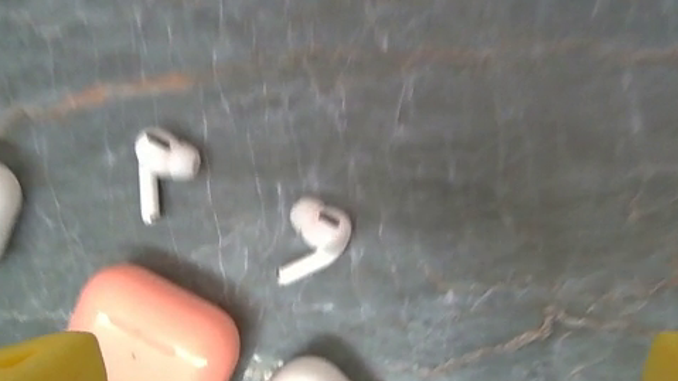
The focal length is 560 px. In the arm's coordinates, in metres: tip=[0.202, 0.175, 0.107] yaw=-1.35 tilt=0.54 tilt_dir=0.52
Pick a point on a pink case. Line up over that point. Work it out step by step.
Pink case: at (156, 344)
Spot straight below the gripper: (421, 266)
Error right in the image ≈ -0.086 m
Error up in the image ≈ -0.025 m
Image right, in the arm's axes = (cos(yaw), sin(yaw)) = (cos(-1.35), sin(-1.35)) = (0.219, -0.976)
Image up, in the arm's axes = (-sin(yaw), cos(yaw)) = (0.976, 0.219)
Move = error right × image right + error up × image up = -0.086 × (0.219, -0.976) + (-0.025) × (0.976, 0.219) = (-0.043, 0.078) m
New position = tip + move = (0.202, 0.175) + (-0.043, 0.078) = (0.159, 0.253) m
Length of the move = √((-0.043)² + 0.078²) = 0.089 m
Lined up before the move (within 0.02 m)? 0.089 ≥ 0.02, so no
